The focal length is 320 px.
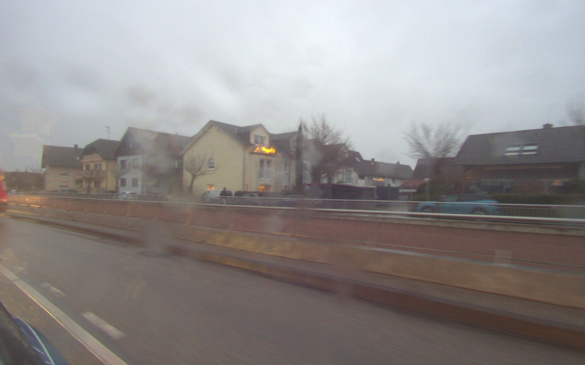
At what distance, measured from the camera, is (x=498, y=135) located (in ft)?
110

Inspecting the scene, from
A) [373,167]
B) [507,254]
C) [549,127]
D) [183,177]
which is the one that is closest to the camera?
[507,254]

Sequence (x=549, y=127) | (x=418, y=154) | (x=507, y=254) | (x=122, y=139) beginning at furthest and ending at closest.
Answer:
(x=122, y=139), (x=549, y=127), (x=418, y=154), (x=507, y=254)

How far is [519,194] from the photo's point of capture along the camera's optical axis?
1980 cm

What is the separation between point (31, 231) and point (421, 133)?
16536 mm

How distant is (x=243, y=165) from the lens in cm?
3419

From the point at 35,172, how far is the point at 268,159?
109 ft

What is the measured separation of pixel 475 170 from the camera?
1257 inches

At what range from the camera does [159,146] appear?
47.0 meters

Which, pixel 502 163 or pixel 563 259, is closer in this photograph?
pixel 563 259

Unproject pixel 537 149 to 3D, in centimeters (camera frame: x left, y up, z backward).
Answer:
(-2192, 289, -2840)

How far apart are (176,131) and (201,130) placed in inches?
768

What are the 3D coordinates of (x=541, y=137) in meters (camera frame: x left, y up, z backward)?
(-23.53, 4.10, -30.05)

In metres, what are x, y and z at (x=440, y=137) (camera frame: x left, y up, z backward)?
(-6.77, 1.99, -14.53)

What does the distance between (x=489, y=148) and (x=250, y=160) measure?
24.3 meters

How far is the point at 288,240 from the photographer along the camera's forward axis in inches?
693

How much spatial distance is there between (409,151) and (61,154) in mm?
83335

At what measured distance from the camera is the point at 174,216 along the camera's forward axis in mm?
10073

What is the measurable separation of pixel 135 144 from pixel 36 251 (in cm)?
4273

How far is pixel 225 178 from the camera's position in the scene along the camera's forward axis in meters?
35.4

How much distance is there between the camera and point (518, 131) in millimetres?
32814

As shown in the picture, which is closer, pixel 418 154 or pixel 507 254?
pixel 507 254

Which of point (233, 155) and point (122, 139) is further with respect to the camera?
point (122, 139)
